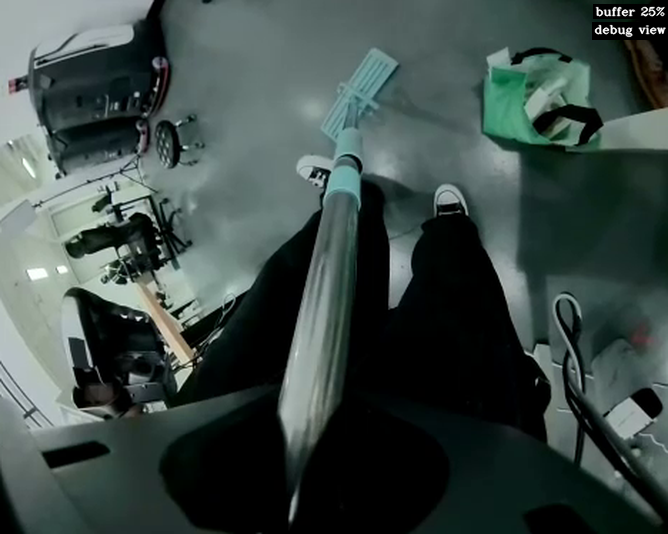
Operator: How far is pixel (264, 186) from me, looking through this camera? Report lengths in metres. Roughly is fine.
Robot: Around 1.1 m
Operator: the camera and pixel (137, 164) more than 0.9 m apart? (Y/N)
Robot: Y
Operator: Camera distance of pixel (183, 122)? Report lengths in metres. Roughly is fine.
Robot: Around 1.1 m
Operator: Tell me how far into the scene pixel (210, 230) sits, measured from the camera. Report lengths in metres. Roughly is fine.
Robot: Around 1.7 m
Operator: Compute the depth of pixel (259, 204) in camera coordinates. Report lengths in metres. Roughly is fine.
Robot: Around 1.2 m
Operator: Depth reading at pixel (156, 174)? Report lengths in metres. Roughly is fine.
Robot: Around 1.9 m
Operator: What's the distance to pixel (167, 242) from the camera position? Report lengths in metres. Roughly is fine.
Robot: Around 2.1 m
